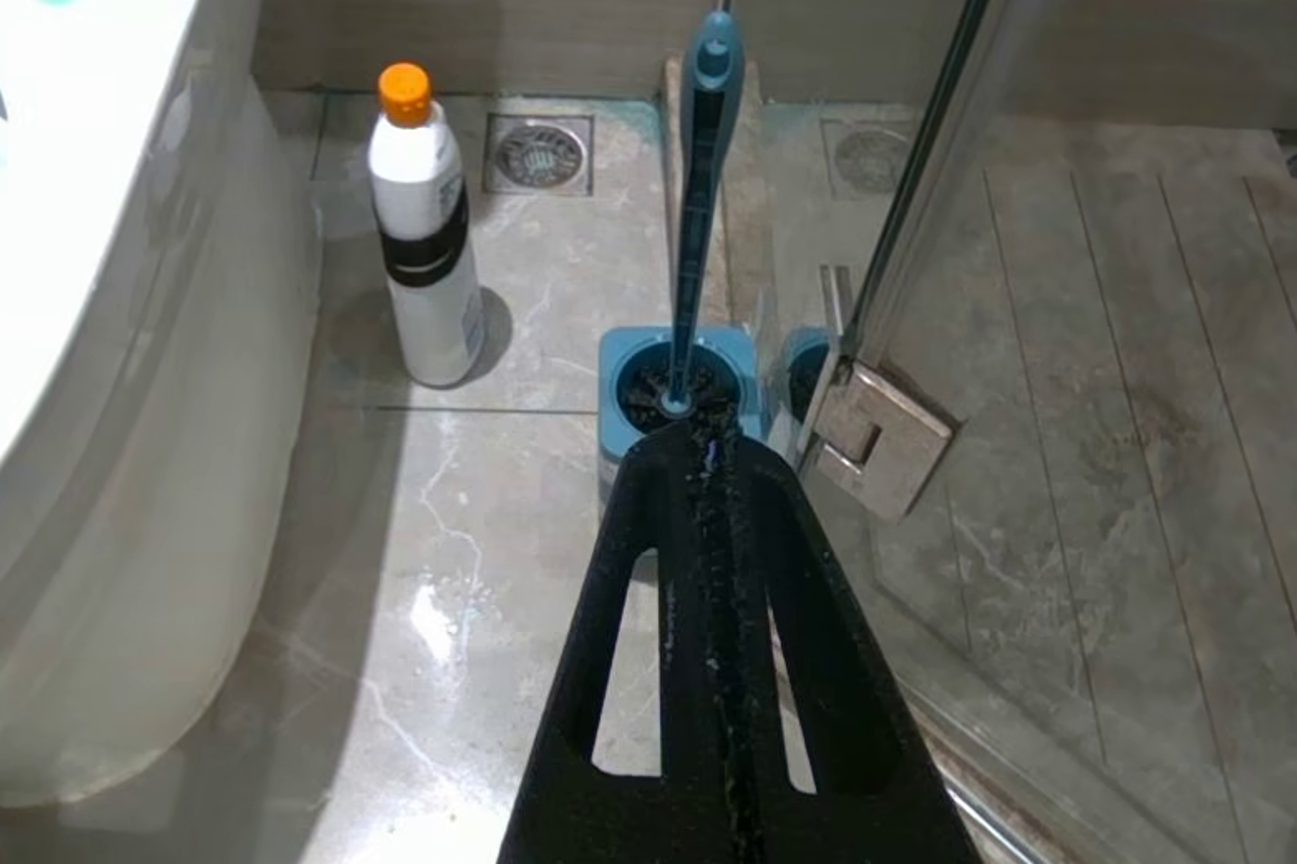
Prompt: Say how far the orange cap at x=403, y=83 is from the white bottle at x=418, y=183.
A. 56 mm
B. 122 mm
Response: A

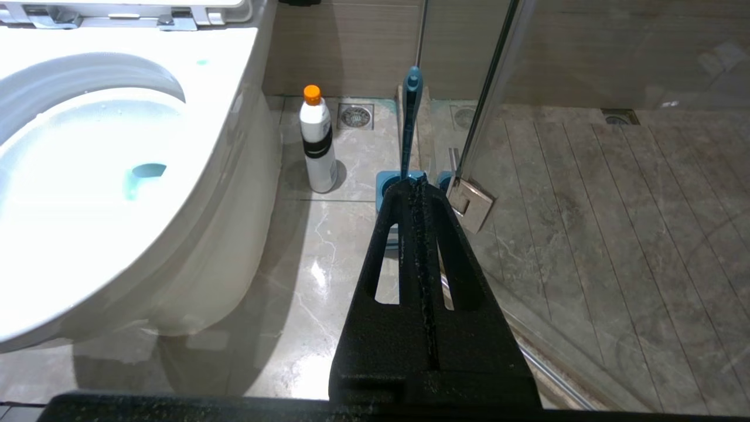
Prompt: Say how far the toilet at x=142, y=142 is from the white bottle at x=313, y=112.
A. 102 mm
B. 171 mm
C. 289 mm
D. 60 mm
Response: C

